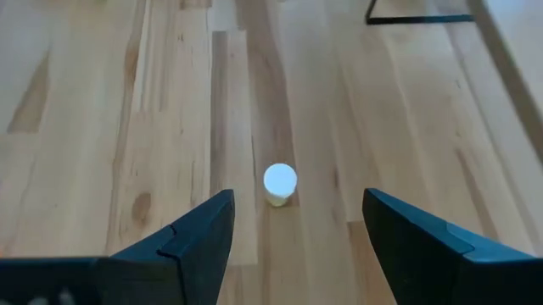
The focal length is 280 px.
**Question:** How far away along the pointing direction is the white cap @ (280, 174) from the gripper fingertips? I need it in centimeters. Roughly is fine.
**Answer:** 10 cm.

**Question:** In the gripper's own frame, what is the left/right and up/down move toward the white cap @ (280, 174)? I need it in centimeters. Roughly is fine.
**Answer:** Left by 1 cm, down by 4 cm.

